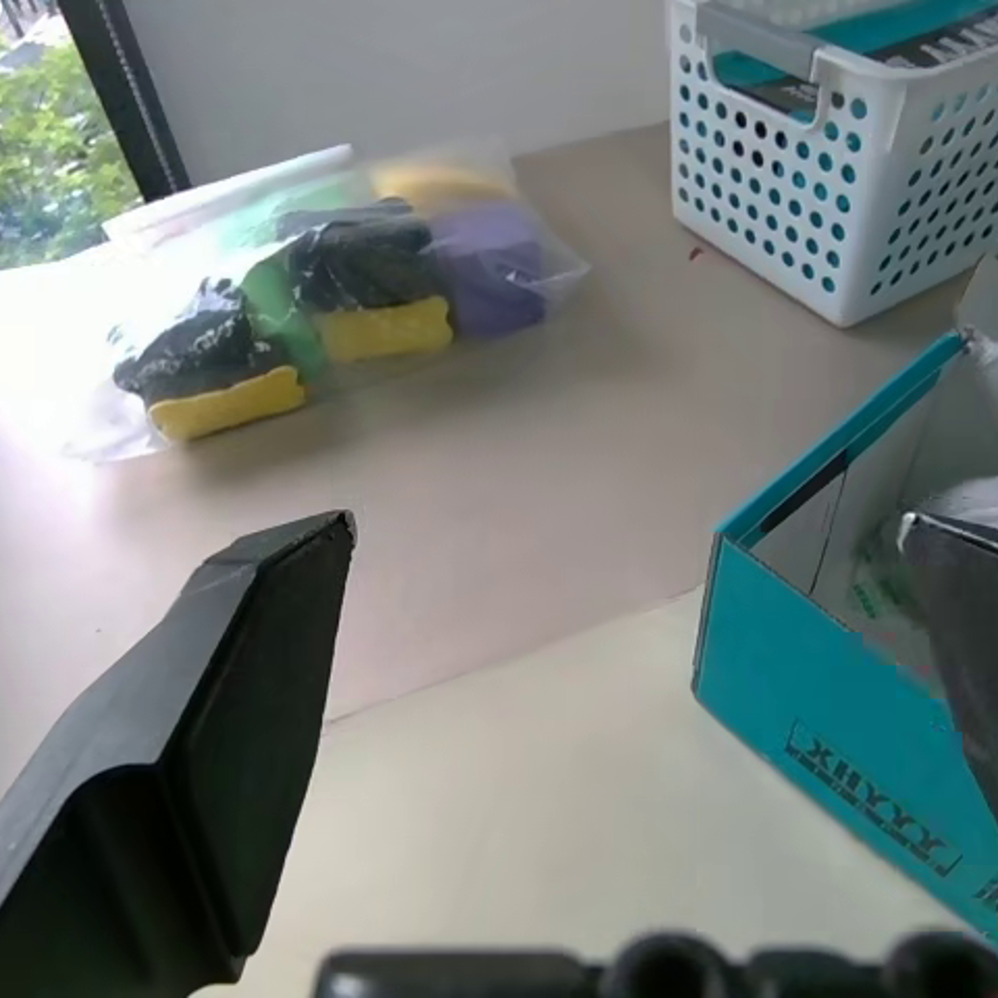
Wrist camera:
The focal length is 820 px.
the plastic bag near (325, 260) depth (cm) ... 39.0
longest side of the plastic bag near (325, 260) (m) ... 0.225
